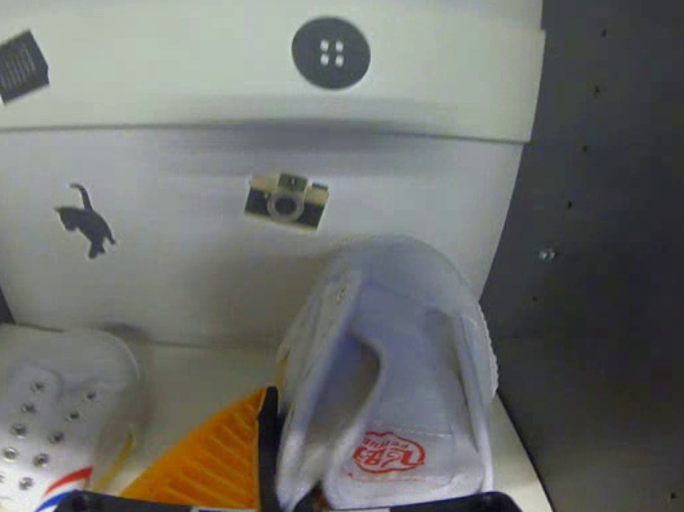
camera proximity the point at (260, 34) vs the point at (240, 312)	The point at (260, 34).
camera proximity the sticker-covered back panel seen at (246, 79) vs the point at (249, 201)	The sticker-covered back panel seen at (246, 79).
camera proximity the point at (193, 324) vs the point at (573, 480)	The point at (573, 480).
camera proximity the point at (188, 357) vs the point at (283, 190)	The point at (283, 190).
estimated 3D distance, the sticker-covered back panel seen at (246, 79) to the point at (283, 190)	69mm.
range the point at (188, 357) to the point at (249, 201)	129mm.
